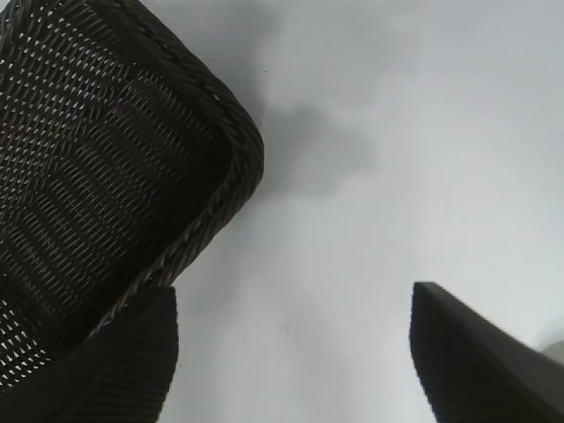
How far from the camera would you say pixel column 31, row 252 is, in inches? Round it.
14 in
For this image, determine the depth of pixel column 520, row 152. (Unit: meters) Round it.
0.29 m
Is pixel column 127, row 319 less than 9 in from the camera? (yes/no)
yes
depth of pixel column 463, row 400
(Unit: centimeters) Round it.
9 cm
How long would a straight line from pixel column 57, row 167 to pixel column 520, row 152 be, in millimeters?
324 mm
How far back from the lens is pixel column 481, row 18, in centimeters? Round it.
30 cm
